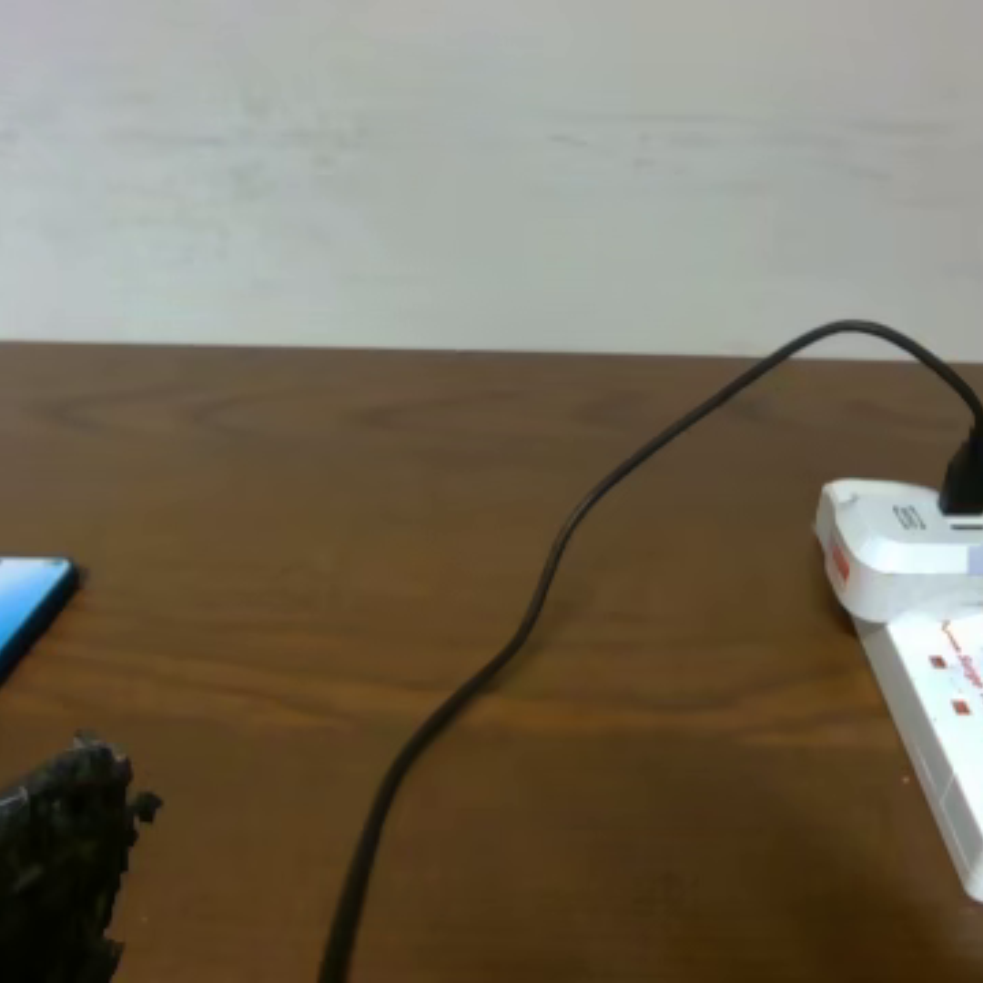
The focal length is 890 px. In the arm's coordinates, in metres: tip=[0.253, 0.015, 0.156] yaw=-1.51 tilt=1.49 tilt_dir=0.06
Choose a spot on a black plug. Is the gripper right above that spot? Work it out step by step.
Black plug: at (970, 473)
Going straight down, the gripper lands: below the picture
Offset right in the picture ≈ 0.162 m
Offset up in the picture ≈ 0.224 m
Picture right, in the arm's axes = (cos(yaw), sin(yaw)) = (cos(-1.51), sin(-1.51)) = (0.061, -0.998)
Picture up, in the arm's axes = (-sin(yaw), cos(yaw)) = (0.998, 0.061)
Move = offset right · picture right + offset up · picture up = 0.162 · (0.061, -0.998) + 0.224 · (0.998, 0.061) = (0.233, -0.148) m
Target = tip + move = (0.253, 0.015) + (0.233, -0.148) = (0.486, -0.133) m
Length of the move = √(0.233² + (-0.148)²) = 0.276 m
Lined up (within 0.02 m)? 0.276 ≥ 0.02, so no
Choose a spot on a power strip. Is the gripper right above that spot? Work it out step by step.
Power strip: at (929, 569)
Going straight down, the gripper lands: below the picture
Offset right in the picture ≈ 0.145 m
Offset up in the picture ≈ 0.202 m
Picture right, in the arm's axes = (cos(yaw), sin(yaw)) = (cos(-1.51), sin(-1.51)) = (0.061, -0.998)
Picture up, in the arm's axes = (-sin(yaw), cos(yaw)) = (0.998, 0.061)
Move = offset right · picture right + offset up · picture up = 0.145 · (0.061, -0.998) + 0.202 · (0.998, 0.061) = (0.210, -0.132) m
Target = tip + move = (0.253, 0.015) + (0.210, -0.132) = (0.463, -0.117) m
Length of the move = √(0.210² + (-0.132)²) = 0.248 m
Lined up (within 0.02 m)? 0.248 ≥ 0.02, so no
